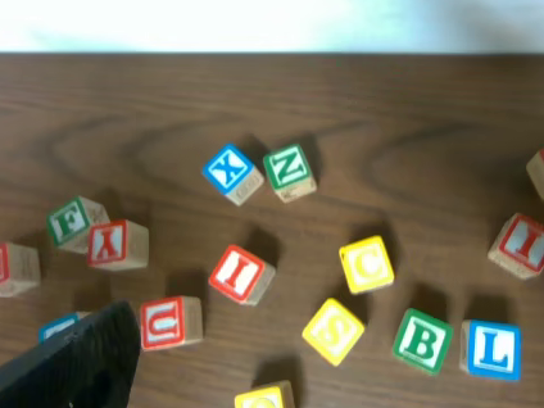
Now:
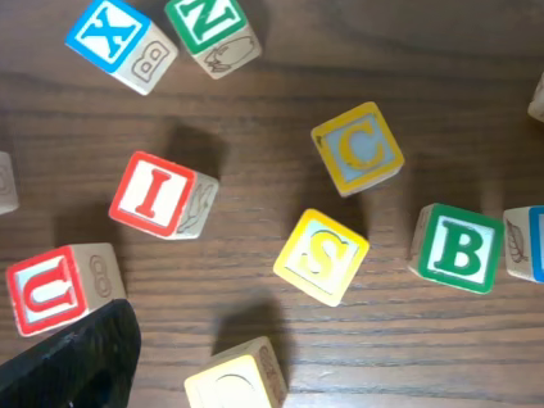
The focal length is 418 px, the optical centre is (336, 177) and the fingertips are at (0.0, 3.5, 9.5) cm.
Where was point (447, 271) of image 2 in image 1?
[412, 354]
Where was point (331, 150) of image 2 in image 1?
[349, 263]
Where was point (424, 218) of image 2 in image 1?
[403, 317]
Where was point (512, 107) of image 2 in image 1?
[478, 249]
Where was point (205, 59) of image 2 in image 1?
[281, 191]
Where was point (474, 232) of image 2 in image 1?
[431, 331]
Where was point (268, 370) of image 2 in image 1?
[287, 402]
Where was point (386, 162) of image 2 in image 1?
[383, 277]
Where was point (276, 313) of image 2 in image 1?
[298, 366]
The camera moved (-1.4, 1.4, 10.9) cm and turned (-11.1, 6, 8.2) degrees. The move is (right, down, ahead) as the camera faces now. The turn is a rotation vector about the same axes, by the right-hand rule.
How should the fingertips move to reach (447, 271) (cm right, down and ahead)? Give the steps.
Same point in image 1: (412, 354)
Lens distortion: small
Without the rotation = (412, 354) rotated by (11.1, -6, -8.2) degrees = (382, 255)
Disparity in x = 382 − 447 = -65 px
Pixels from centre = 382 − 336 = 46 px
Depth = (focal length × move right − pixels from centre × move ahead) ÷ disparity = (418 × (-1.4) − 46 × 10.9) ÷ (-65) = (-585.2 − 501.4) ÷ (-65) = -1086.6 ÷ (-65) = 16.7 cm
Right of the camera = (x − centre x) × depth ÷ focal length = (447 − 336) × 16.7 ÷ 418 = 4.4 cm
Down from the camera = (y − centre y) × depth ÷ focal length = (271 − 177) × 16.7 ÷ 418 = 3.8 cm
Offset = (right, down, depth) − fingertips = (4.4, 3.8, 16.7) − (0.0, 3.5, 9.5) = (4.4, 0.3, 7.2) cm
Between the fingers? no
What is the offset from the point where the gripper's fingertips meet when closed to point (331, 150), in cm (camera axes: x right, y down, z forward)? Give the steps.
Same point in image 1: (349, 263)
Lens distortion: small
Without the rotation = (349, 263) rotated by (11.1, -6, -8.2) degrees = (312, 182)
Disparity in y = 182 − 150 = 32 px
Pixels from centre = 182 − 177 = 5 px
Depth = (focal length × move down − pixels from centre × move ahead) ÷ disparity = (418 × 1.4 − 5 × 10.9) ÷ 32 = (585.2 − 54.5) ÷ 32 = 530.7 ÷ 32 = 16.6 cm
Right of the camera = (x − centre x) × depth ÷ focal length = (331 − 336) × 16.6 ÷ 418 = -0.2 cm
Down from the camera = (y − centre y) × depth ÷ focal length = (150 − 177) × 16.6 ÷ 418 = -1.1 cm
Offset = (right, down, depth) − fingertips = (-0.2, -1.1, 16.6) − (0.0, 3.5, 9.5) = (-0.2, -4.6, 7.1) cm
Between the fingers? no
